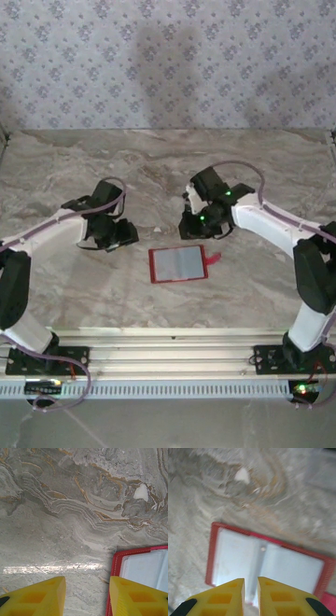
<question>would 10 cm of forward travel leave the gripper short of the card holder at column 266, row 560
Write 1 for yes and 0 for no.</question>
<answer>0</answer>
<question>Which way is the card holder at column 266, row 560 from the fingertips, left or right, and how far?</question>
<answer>right: 2.0 cm</answer>
